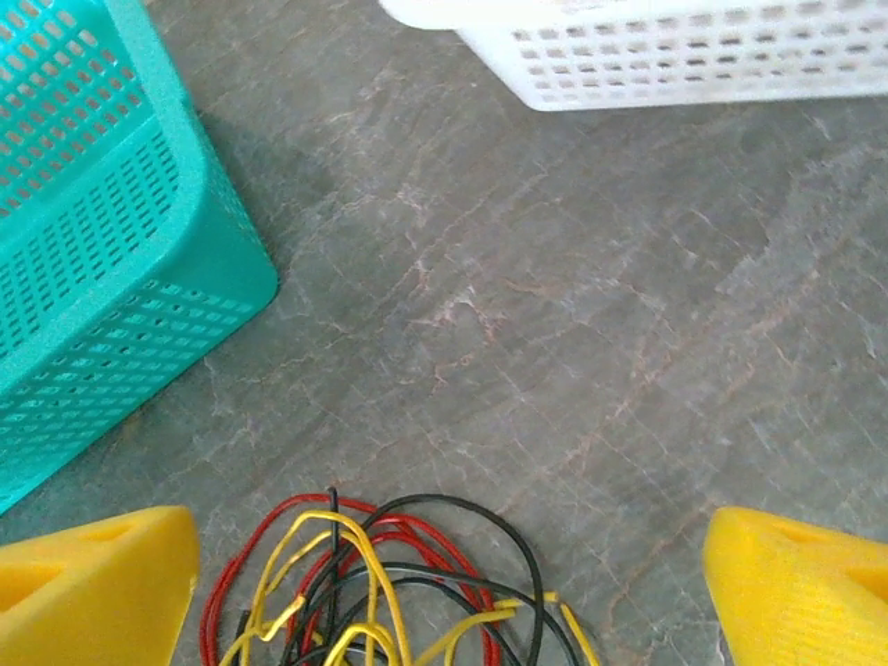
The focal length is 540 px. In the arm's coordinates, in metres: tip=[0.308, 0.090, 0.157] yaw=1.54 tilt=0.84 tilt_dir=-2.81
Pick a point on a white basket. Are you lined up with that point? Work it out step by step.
White basket: pixel (569, 54)
Going straight down, the gripper lands at: (579, 517)
Gap right in the image ≈ 0.018 m
Gap up in the image ≈ 0.174 m
Image right, in the arm's axes = (cos(yaw), sin(yaw)) = (cos(1.54), sin(1.54)) = (0.031, 1.000)
Image up, in the arm's axes = (-sin(yaw), cos(yaw)) = (-1.000, 0.031)
Move = gap right * image right + gap up * image up = 0.018 * (0.031, 1.000) + 0.174 * (-1.000, 0.031) = (-0.173, 0.023) m
Target = tip + move = (0.308, 0.090) + (-0.173, 0.023) = (0.135, 0.113) m
Length of the move = sqrt((-0.173)^2 + 0.023^2) = 0.175 m
Lined up (within 0.02 m)? 0.175 >= 0.02, so no
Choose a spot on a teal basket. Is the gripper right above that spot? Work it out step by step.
Teal basket: pixel (133, 260)
Going straight down, the gripper lands at: (579, 517)
Gap right in the image ≈ -0.137 m
Gap up in the image ≈ 0.089 m
Image right, in the arm's axes = (cos(yaw), sin(yaw)) = (cos(1.54), sin(1.54)) = (0.031, 1.000)
Image up, in the arm's axes = (-sin(yaw), cos(yaw)) = (-1.000, 0.031)
Move = gap right * image right + gap up * image up = -0.137 * (0.031, 1.000) + 0.089 * (-1.000, 0.031) = (-0.093, -0.134) m
Target = tip + move = (0.308, 0.090) + (-0.093, -0.134) = (0.215, -0.044) m
Length of the move = sqrt((-0.093)^2 + (-0.134)^2) = 0.163 m
Lined up (within 0.02 m)? 0.163 >= 0.02, so no
